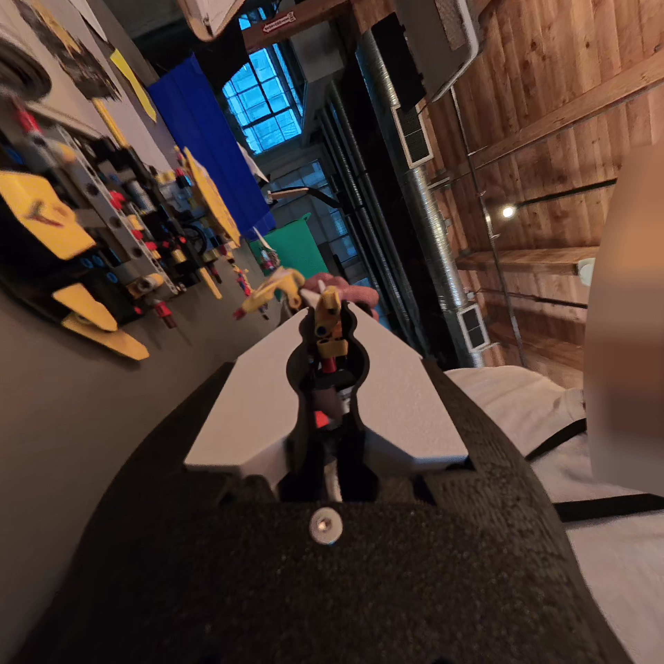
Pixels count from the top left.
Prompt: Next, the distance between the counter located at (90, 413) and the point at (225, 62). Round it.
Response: 179 cm

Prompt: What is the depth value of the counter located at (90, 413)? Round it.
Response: 11 cm

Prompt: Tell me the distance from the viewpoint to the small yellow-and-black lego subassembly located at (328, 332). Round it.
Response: 13 cm

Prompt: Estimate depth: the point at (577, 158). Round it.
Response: 245 cm

